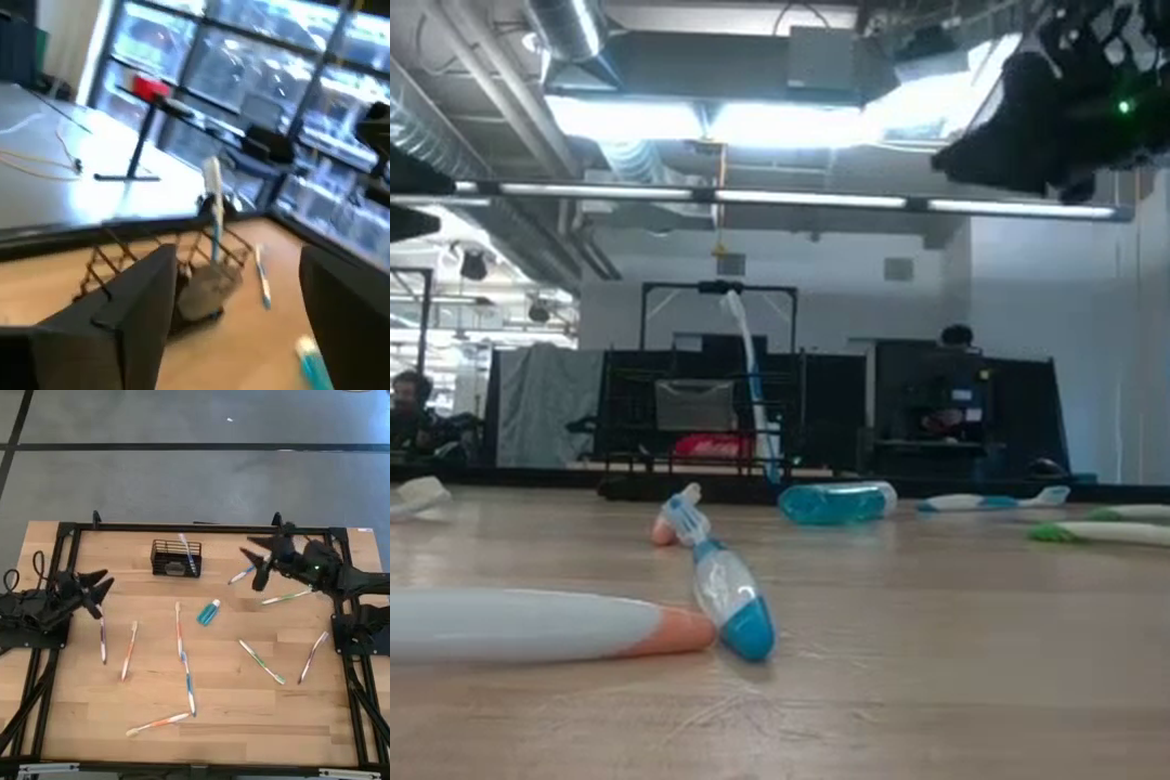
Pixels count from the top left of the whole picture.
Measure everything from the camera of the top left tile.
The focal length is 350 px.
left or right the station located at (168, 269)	left
